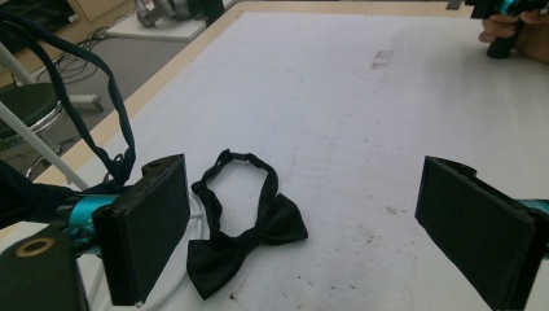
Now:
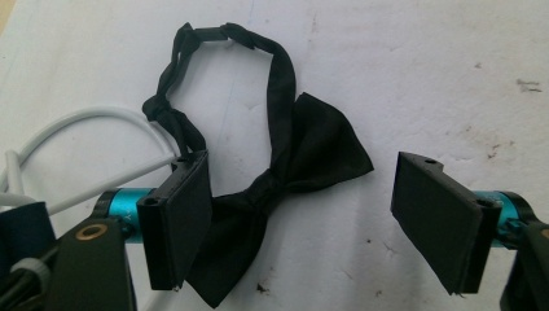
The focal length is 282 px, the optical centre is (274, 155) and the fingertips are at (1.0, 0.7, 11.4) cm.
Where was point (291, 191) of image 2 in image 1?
[263, 241]
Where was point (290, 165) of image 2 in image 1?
[264, 226]
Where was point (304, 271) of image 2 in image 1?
[260, 290]
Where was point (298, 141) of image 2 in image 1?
[271, 216]
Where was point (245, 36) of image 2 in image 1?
[256, 161]
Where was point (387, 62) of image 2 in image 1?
[327, 187]
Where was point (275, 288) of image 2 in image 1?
[240, 298]
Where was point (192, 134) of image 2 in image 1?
[216, 204]
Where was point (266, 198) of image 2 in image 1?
[247, 241]
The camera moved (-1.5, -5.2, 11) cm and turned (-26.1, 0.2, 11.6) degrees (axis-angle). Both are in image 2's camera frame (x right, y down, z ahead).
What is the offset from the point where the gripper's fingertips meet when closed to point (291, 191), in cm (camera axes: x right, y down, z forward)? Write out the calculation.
Match in image 1: (263, 241)
Lens distortion: small
Without the rotation = (263, 241) rotated by (26.1, -0.2, -11.6) degrees = (266, 111)
Parallax in y = 111 − 191 = -80 px
Pixels from centre = 111 − 155 = -44 px
Depth = (focal length × move down − pixels from centre × move ahead) / parallax = (282 × (-5.2) − (-44) × 11) / (-80) = (-1466.4 − (-484)) / (-80) = -982.4 / (-80) = 12.3 cm
Right of the camera = (x − centre x) × depth / focal length = (291 − 274) × 12.3 / 282 = 0.7 cm
Down from the camera = (y − centre y) × depth / focal length = (191 − 155) × 12.3 / 282 = 1.6 cm
From the fingertips = (right, down, depth) − fingertips = (0.7, 1.6, 12.3) − (1.0, 0.7, 11.4) = (-0.3, 0.9, 0.9) cm
Between the fingers? maybe
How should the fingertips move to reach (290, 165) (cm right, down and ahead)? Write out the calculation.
Match in image 1: (264, 226)
Lens distortion: small
Without the rotation = (264, 226) rotated by (26.1, -0.2, -11.6) degrees = (264, 97)
Parallax in y = 97 − 165 = -68 px
Pixels from centre = 97 − 155 = -58 px
Depth = (focal length × move down − pixels from centre × move ahead) / parallax = (282 × (-5.2) − (-58) × 11) / (-68) = (-1466.4 − (-638)) / (-68) = -828.4 / (-68) = 12.2 cm
Right of the camera = (x − centre x) × depth / focal length = (290 − 274) × 12.2 / 282 = 0.7 cm
Down from the camera = (y − centre y) × depth / focal length = (165 − 155) × 12.2 / 282 = 0.4 cm
From the fingertips = (right, down, depth) − fingertips = (0.7, 0.4, 12.2) − (1.0, 0.7, 11.4) = (-0.3, -0.3, 0.8) cm
Between the fingers? maybe
